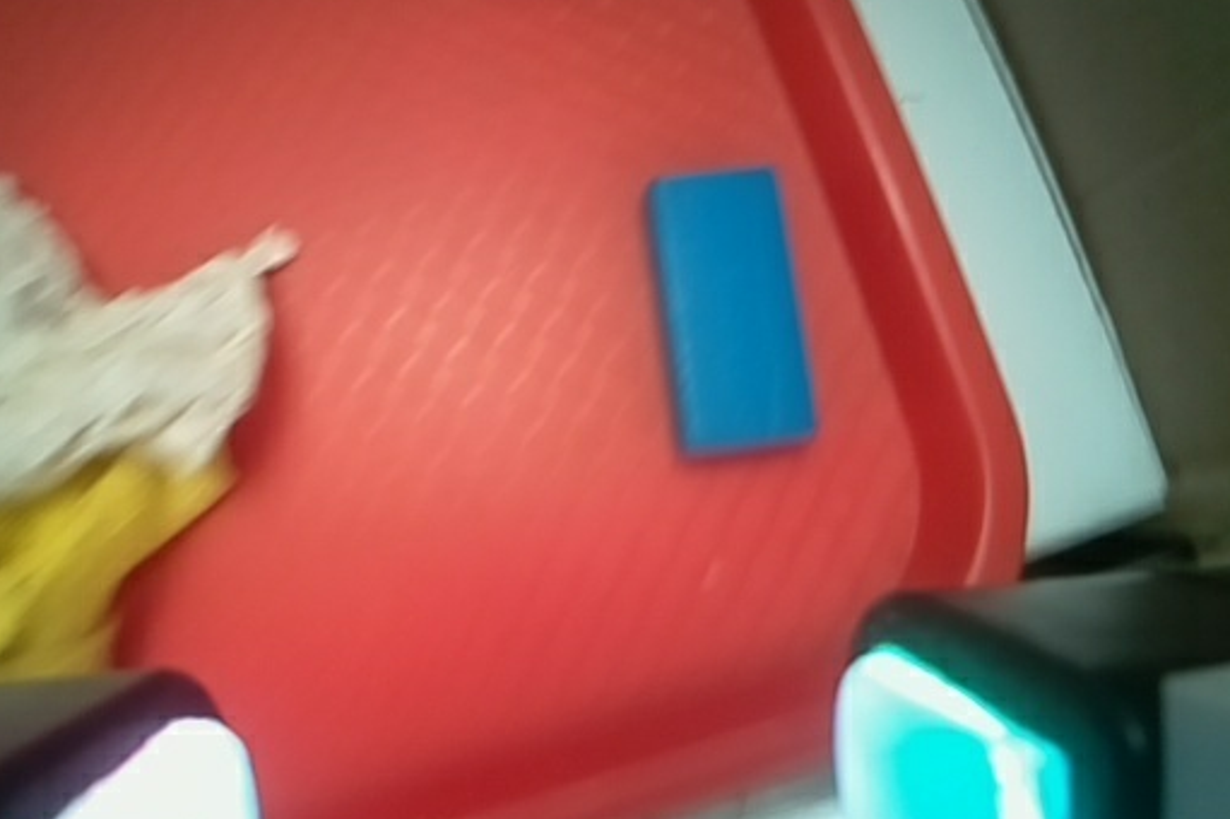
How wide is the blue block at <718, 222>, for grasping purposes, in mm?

From the image, the width of the blue block at <718, 222> is estimated at 33 mm.

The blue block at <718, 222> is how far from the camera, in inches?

The z-distance from the camera to the blue block at <718, 222> is 7.5 in.

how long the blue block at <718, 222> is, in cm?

From one end to the other, the blue block at <718, 222> is roughly 6.7 cm.

